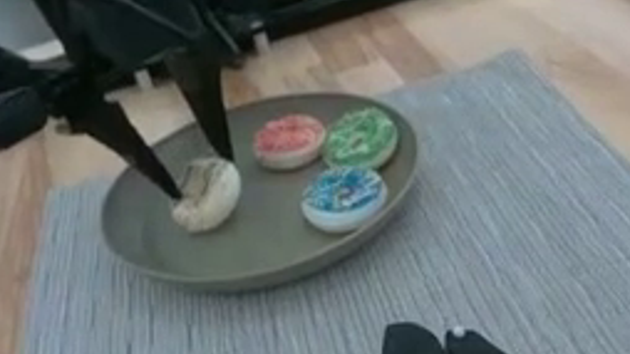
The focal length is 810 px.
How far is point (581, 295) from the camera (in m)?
0.389
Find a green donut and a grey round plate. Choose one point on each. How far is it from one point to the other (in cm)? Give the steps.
Green donut: pixel (358, 144), depth ~ 50.1 cm
Grey round plate: pixel (266, 248), depth ~ 45.9 cm
Difference in the image plane ~ 8.2 cm
Depth difference = 50.1 - 45.9 = 4.2 cm
Total distance = sqrt(difference in the image plane**2 + depth difference**2) = sqrt(8.2**2 + 4.2**2) = 9.2 cm
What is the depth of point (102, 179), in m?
0.571
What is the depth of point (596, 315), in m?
0.376
